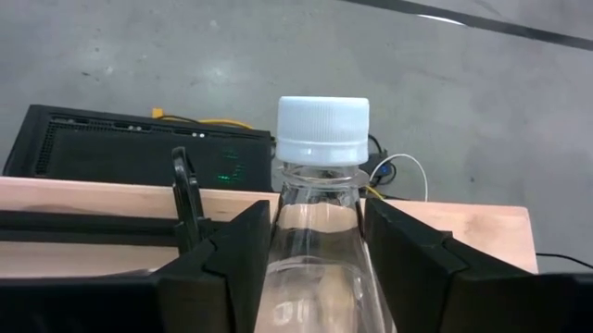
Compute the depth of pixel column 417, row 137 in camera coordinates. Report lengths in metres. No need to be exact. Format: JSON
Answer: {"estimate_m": 1.32}
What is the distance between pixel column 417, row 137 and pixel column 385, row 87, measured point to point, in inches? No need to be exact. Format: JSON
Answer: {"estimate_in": 10}
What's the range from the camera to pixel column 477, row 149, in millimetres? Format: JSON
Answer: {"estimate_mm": 1373}
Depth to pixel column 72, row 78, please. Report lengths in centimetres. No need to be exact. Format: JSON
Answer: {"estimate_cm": 106}
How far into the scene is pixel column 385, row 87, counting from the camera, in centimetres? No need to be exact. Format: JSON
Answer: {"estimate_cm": 135}
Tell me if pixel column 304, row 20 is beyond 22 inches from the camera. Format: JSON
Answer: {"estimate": true}
